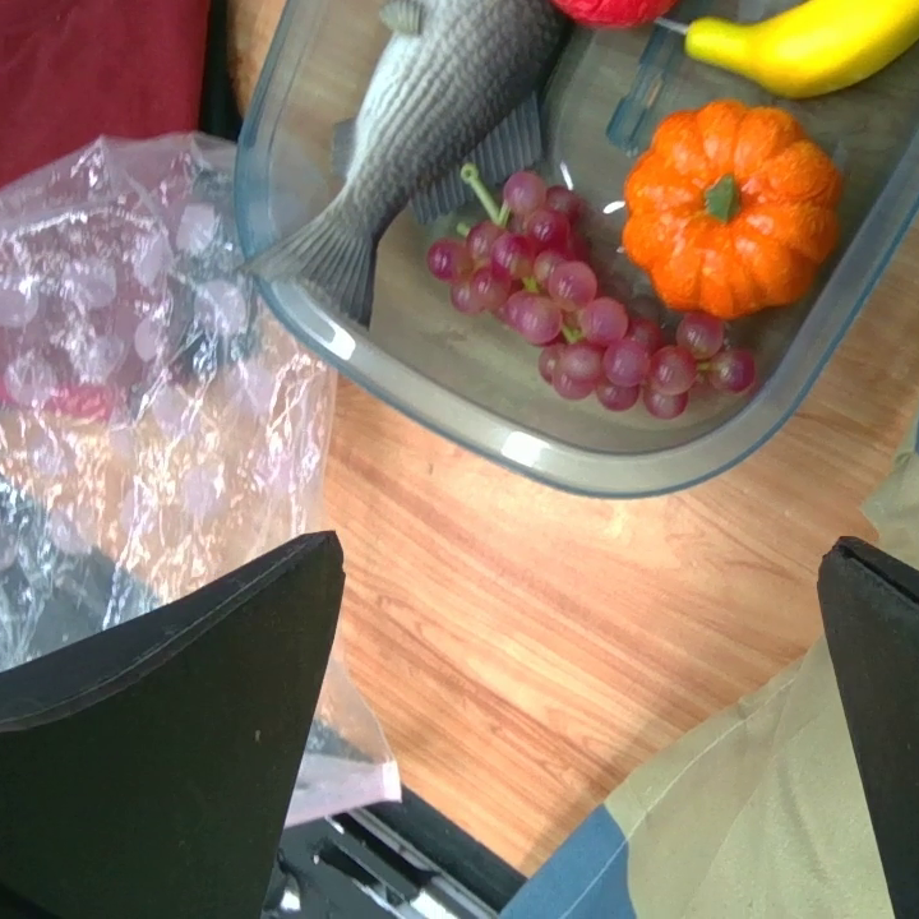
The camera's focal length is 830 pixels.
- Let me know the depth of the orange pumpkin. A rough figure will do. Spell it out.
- two hundred eighty-nine millimetres
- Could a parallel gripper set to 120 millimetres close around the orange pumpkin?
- yes
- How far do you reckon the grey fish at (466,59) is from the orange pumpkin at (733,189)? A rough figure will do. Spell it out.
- one hundred thirty-two millimetres
